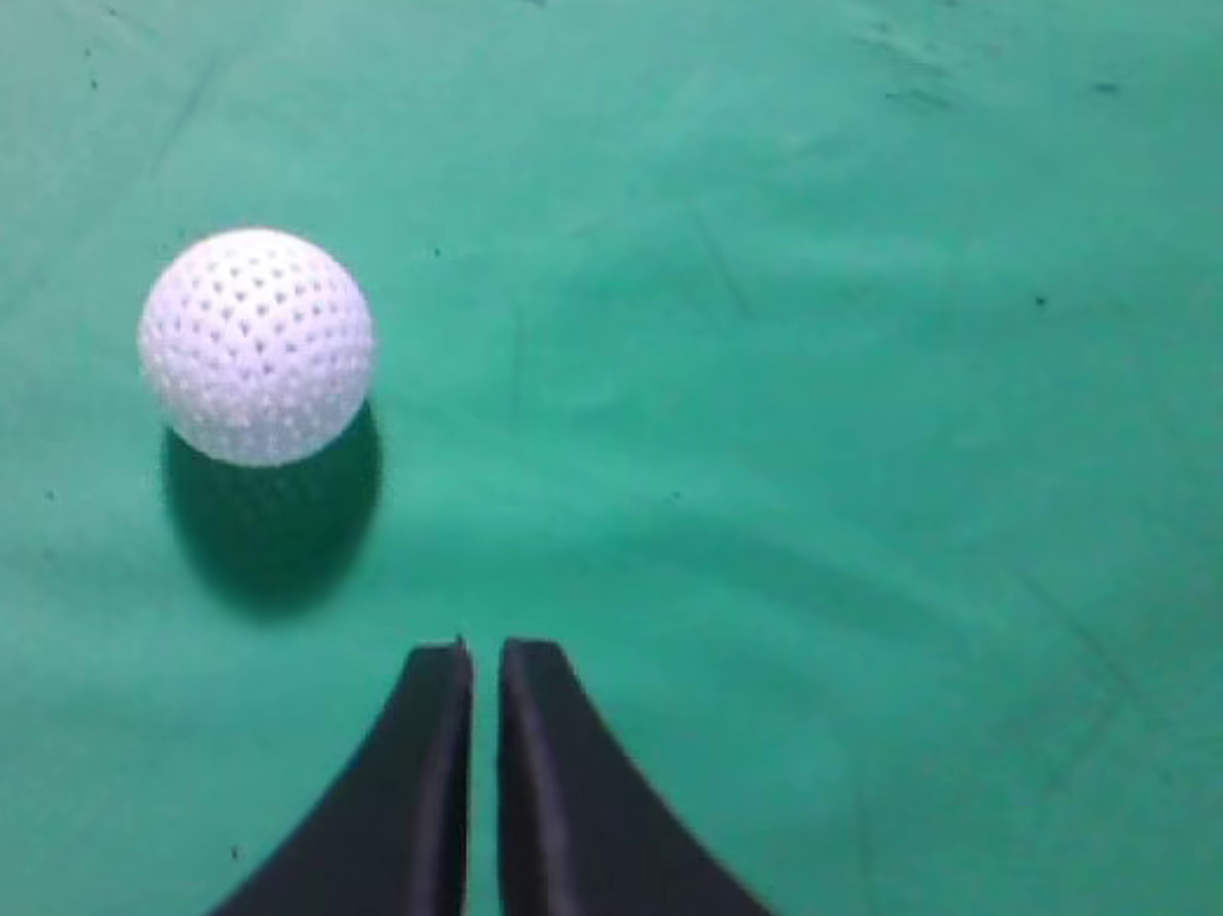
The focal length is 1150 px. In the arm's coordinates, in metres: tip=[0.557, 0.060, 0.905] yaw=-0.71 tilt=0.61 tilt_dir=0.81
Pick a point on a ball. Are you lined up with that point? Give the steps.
Ball: pixel (256, 329)
Where the gripper would land if lowered straight down: (466, 725)
Gap right in the picture ≈ -0.036 m
Gap up in the picture ≈ 0.060 m
Picture right, in the arm's axes = (cos(yaw), sin(yaw)) = (cos(-0.71), sin(-0.71)) = (0.758, -0.652)
Picture up, in the arm's axes = (-sin(yaw), cos(yaw)) = (0.652, 0.758)
Move = gap right · picture right + gap up · picture up = -0.036 · (0.758, -0.652) + 0.060 · (0.652, 0.758) = (0.012, 0.069) m
Goal = tip + move = (0.557, 0.060) + (0.012, 0.069) = (0.569, 0.129) m
Distance to move = √(0.012² + 0.069²) = 0.070 m
Lined up (within 0.02 m)? 0.070 ≥ 0.02, so no
